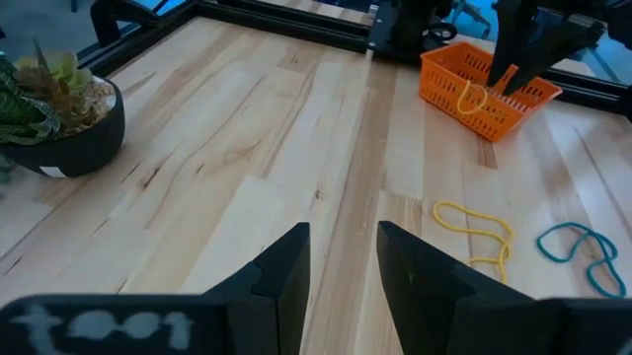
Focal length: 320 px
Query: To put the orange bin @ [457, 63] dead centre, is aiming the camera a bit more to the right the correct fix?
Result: yes
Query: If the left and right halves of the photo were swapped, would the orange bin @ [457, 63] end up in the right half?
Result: no
